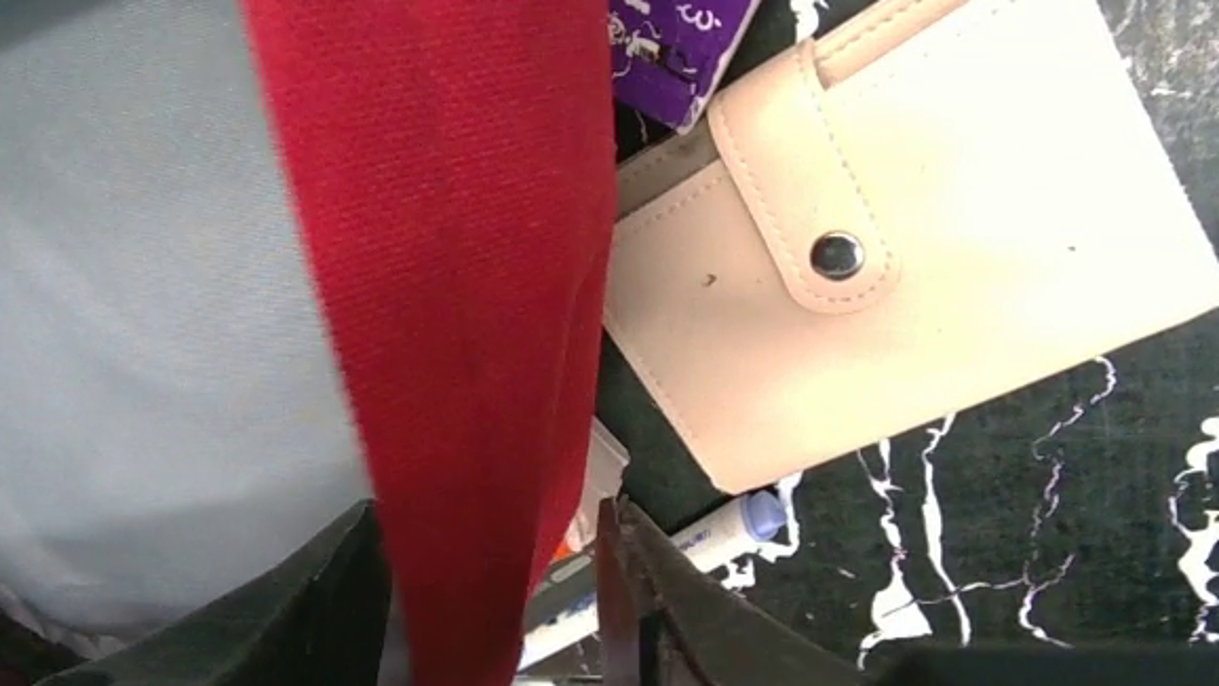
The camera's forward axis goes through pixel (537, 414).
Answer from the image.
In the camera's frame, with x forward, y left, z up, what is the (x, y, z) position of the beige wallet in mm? 169, -70, 33
